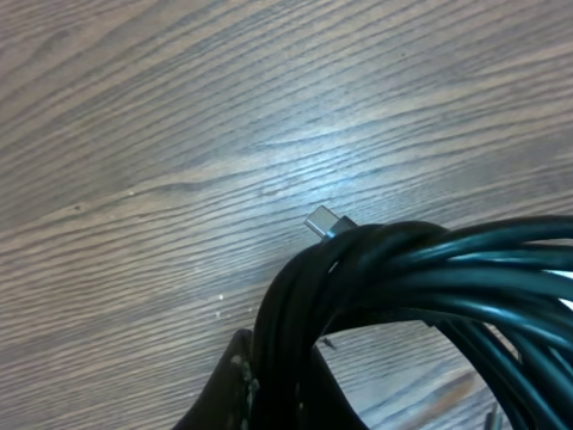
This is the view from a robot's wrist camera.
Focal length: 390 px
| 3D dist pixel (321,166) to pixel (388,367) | 13.0 cm |
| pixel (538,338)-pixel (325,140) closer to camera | pixel (538,338) |
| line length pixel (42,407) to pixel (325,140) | 24.4 cm |
